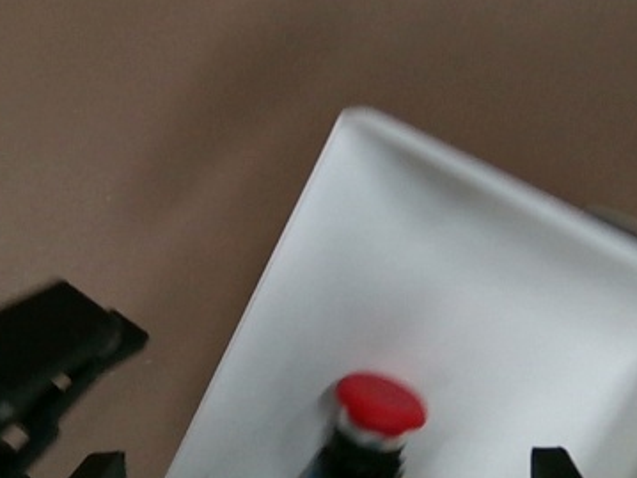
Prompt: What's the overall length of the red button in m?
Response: ~0.043 m.

